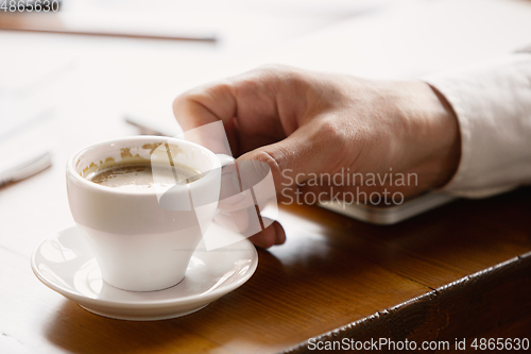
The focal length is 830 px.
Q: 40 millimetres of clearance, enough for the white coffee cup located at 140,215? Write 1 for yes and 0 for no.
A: 0
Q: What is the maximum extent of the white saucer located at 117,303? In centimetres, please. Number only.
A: 10.8
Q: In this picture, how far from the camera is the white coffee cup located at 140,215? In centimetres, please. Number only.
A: 39.9
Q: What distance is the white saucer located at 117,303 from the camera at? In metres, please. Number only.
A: 0.393
